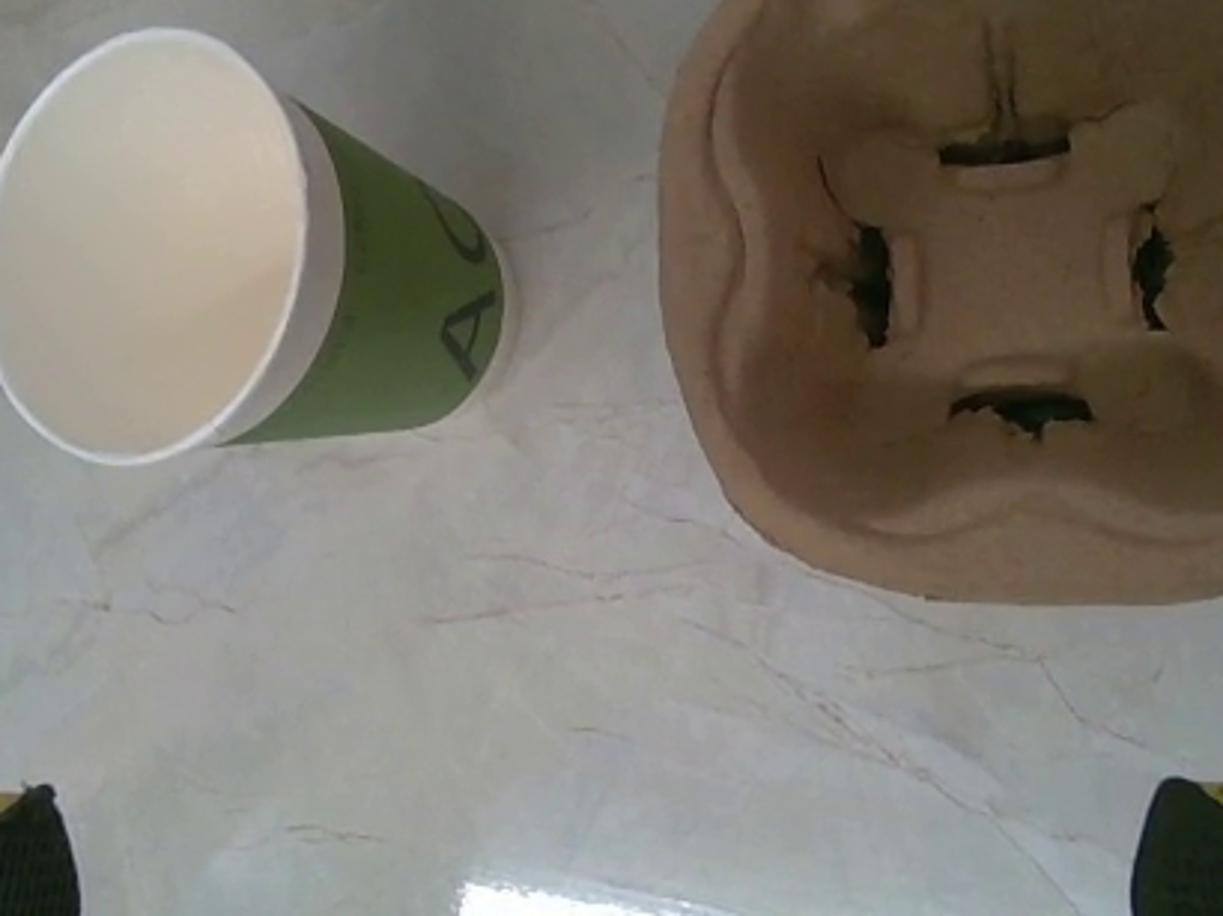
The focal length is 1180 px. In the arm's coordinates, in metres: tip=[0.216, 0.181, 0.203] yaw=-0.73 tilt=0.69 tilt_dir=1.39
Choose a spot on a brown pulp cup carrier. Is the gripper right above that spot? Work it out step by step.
Brown pulp cup carrier: pixel (1045, 284)
Spot straight below the gripper: (932, 643)
Gap right in the picture: about 0.031 m
Gap up in the picture: about 0.068 m
Picture right, in the arm's axes = (cos(yaw), sin(yaw)) = (cos(-0.73), sin(-0.73)) = (0.745, -0.667)
Picture up, in the arm's axes = (-sin(yaw), cos(yaw)) = (0.667, 0.745)
Move = gap right * picture right + gap up * picture up = 0.031 * (0.745, -0.667) + 0.068 * (0.667, 0.745) = (0.068, 0.030) m
Target = tip + move = (0.216, 0.181) + (0.068, 0.030) = (0.284, 0.211) m
Distance to move = sqrt(0.068^2 + 0.030^2) = 0.074 m
Lined up (within 0.02 m)? 0.074 >= 0.02, so no
